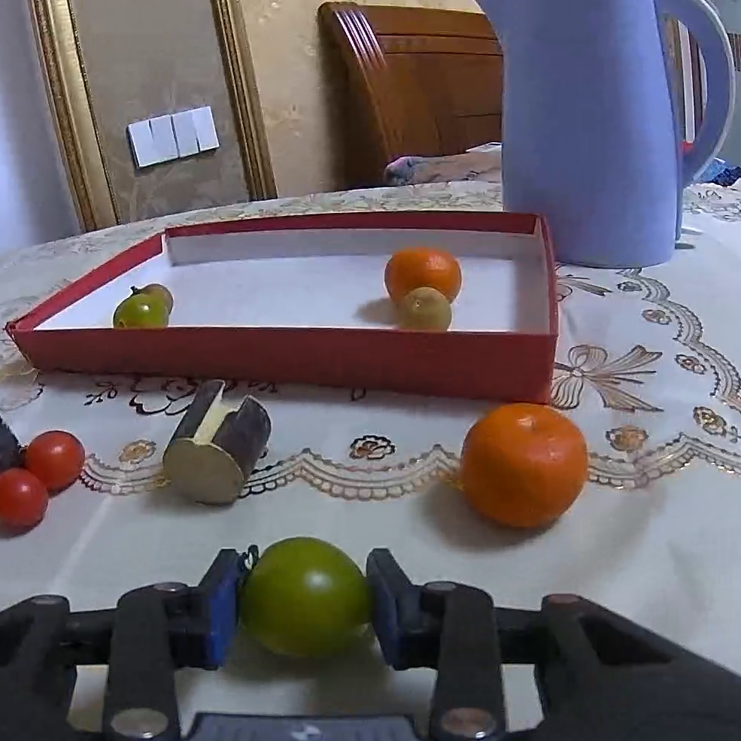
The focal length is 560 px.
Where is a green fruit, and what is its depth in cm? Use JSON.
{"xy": [305, 599], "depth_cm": 12.4}
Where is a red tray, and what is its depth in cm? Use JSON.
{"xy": [283, 300], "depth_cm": 37.1}
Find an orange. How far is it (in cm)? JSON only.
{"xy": [522, 456], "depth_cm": 16.8}
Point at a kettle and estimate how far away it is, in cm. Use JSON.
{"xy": [597, 157], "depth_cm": 32.7}
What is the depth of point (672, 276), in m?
0.333
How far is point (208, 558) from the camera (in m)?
0.192
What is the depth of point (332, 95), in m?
1.167
